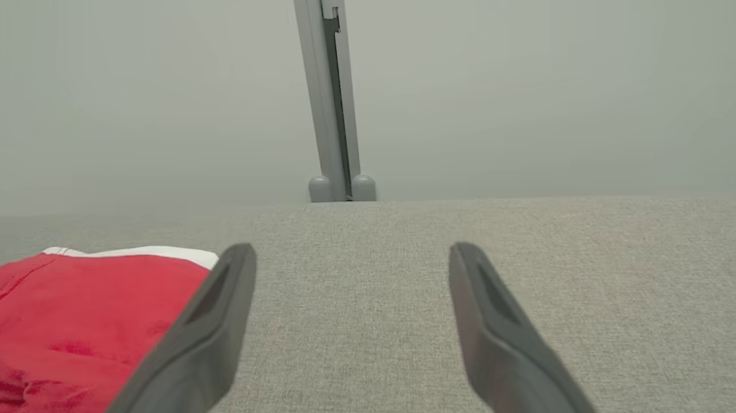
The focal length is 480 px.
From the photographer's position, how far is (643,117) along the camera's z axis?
701 millimetres

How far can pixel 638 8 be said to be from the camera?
2.064 feet

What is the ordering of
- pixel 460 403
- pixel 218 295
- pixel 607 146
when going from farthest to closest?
1. pixel 607 146
2. pixel 460 403
3. pixel 218 295

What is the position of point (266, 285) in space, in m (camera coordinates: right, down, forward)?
(-0.076, 0.059, 0.351)

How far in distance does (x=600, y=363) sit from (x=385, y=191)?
1.818 feet

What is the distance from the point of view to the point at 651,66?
26.20 inches

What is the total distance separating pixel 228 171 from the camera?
819mm

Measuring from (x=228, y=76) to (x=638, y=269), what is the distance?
612 millimetres

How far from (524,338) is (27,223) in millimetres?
576

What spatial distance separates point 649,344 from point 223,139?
675 mm

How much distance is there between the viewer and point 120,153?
818mm

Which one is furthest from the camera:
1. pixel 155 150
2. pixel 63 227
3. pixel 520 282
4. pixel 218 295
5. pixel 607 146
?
pixel 155 150

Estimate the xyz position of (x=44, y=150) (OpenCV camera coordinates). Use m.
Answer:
(-0.580, -0.101, 0.827)

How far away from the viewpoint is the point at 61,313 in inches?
10.82

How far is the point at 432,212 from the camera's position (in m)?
0.448

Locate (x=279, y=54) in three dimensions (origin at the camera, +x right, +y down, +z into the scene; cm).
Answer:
(-13.2, -22.5, 71.0)

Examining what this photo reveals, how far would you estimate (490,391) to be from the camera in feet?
0.272

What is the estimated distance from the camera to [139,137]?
0.799 m

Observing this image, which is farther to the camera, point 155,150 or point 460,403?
point 155,150

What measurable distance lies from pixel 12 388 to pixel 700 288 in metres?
0.407

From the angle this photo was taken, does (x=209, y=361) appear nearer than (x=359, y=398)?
Yes

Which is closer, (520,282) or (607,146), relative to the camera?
(520,282)

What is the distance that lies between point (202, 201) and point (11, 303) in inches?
23.29
